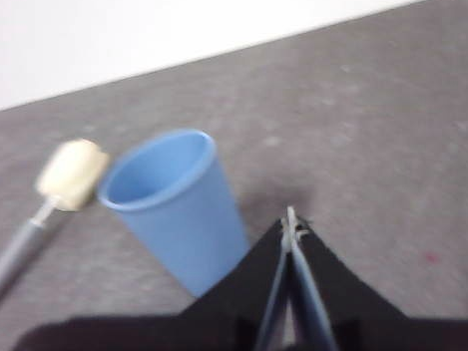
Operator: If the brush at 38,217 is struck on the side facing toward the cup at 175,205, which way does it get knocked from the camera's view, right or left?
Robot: left
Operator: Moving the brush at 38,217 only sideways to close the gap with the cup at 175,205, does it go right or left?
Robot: right
